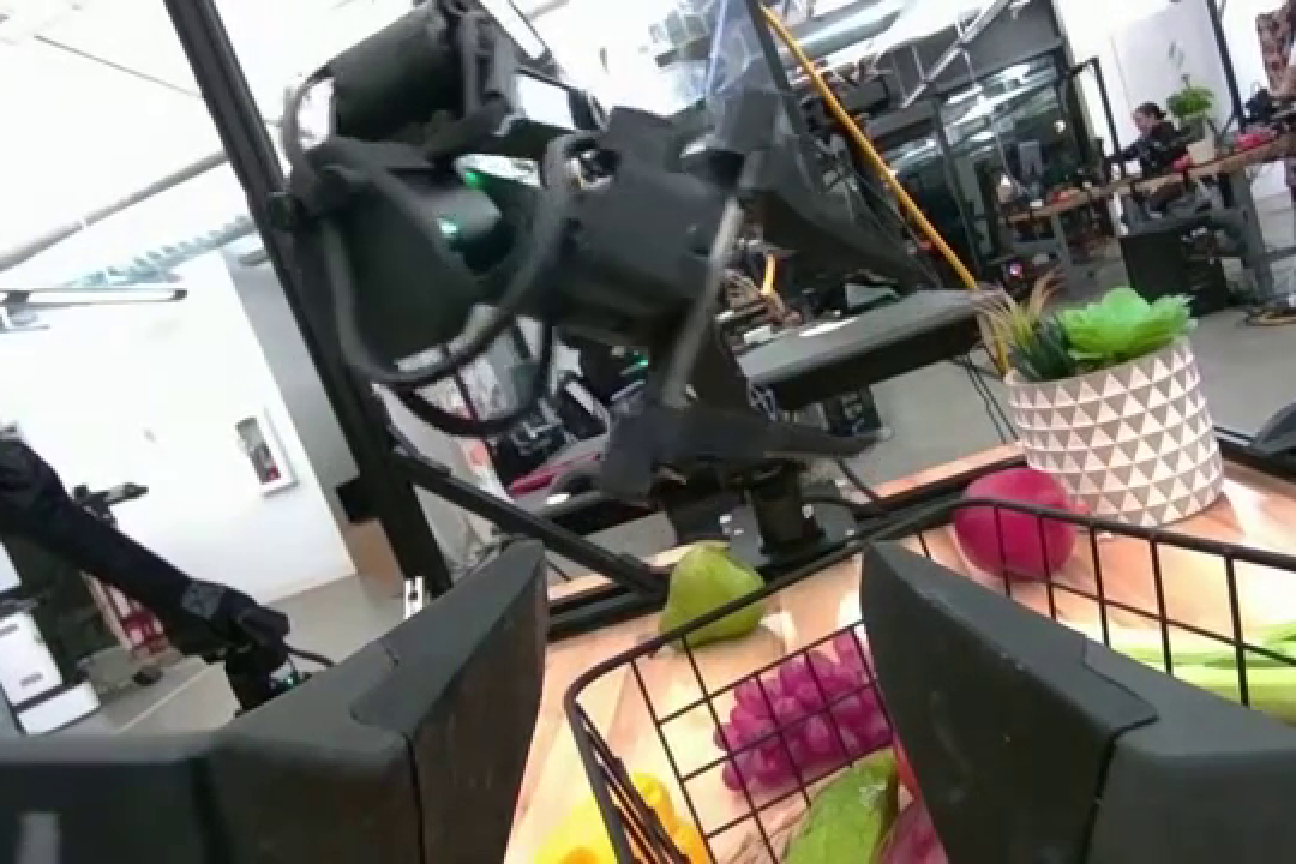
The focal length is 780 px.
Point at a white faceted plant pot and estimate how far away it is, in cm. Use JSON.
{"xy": [1114, 423], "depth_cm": 55.5}
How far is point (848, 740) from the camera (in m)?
0.419
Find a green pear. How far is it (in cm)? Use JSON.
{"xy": [714, 579], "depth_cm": 64.3}
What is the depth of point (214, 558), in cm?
464.5
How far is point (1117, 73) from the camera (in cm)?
464.0
